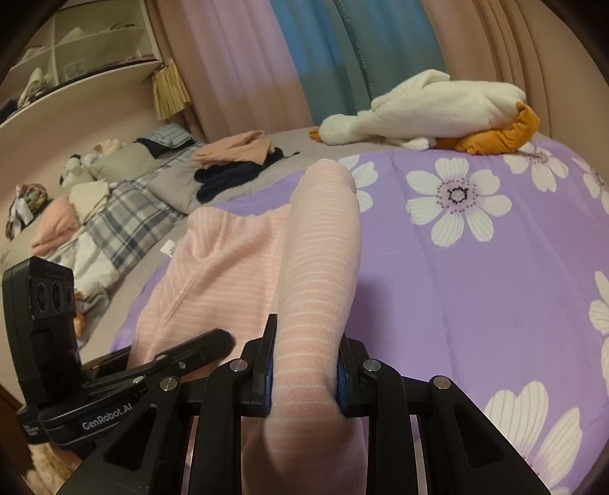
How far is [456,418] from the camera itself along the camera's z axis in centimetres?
5.3

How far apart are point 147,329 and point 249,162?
69.1 centimetres

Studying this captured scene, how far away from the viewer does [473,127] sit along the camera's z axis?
0.40m

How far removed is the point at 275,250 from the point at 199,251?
2.55 inches

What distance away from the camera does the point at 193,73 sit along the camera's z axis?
1070 mm

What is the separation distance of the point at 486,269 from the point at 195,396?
366mm

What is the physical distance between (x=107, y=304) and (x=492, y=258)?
0.97 m

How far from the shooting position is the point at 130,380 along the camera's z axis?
0.282 ft

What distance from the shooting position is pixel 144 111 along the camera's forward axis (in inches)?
45.27

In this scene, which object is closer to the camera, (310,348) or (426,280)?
(310,348)

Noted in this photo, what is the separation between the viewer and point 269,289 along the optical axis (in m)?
0.17

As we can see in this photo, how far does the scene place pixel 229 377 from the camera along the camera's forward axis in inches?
2.92

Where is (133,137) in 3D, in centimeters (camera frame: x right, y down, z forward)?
(-116.2, -84.7, 112.3)

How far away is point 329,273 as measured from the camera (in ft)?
0.36

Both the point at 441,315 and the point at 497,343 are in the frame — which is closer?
the point at 497,343

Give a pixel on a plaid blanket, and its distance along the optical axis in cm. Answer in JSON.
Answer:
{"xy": [126, 225], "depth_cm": 69.4}

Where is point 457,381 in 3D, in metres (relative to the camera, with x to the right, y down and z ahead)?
(0.161, 0.126, 0.184)

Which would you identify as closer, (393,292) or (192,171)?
(393,292)
